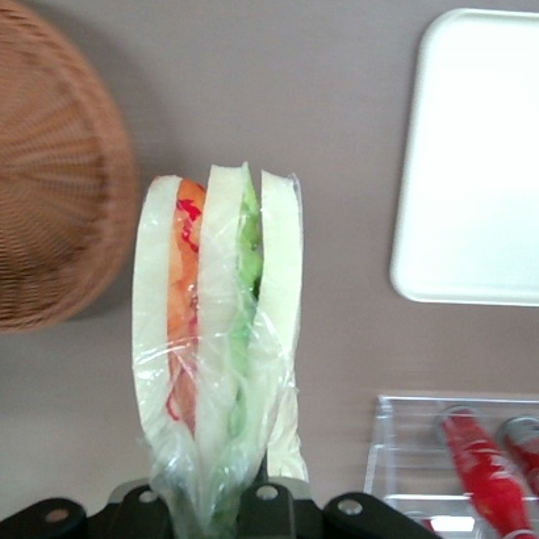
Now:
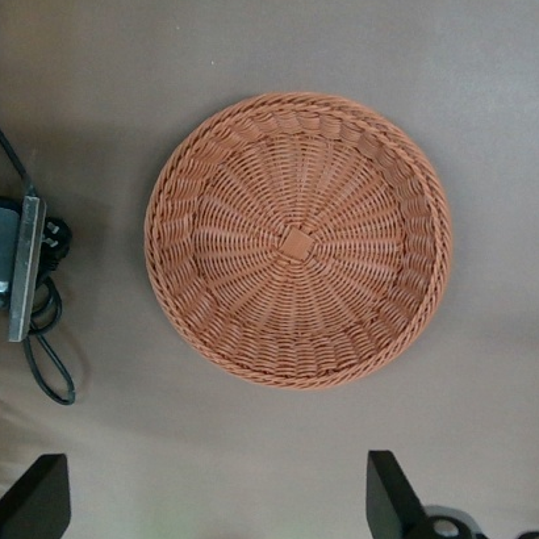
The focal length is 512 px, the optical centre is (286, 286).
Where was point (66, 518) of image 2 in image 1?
on the gripper
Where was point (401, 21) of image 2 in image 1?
out of view
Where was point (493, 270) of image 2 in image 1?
[215, 164]
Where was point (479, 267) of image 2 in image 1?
[198, 164]
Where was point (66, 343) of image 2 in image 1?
out of view
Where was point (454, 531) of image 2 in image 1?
on the gripper
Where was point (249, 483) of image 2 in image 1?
[39, 447]
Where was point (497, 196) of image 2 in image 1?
[191, 77]
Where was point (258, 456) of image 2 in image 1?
[38, 417]
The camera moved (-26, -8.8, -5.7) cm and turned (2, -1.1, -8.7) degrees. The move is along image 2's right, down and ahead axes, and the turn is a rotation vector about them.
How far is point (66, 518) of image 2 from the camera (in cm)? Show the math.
Match in image 1: it moves with the camera, so can't triangulate
Depth ≈ 14.0 cm
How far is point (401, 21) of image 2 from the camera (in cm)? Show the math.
Match in image 1: out of view, so can't triangulate
Depth ≈ 46.3 cm
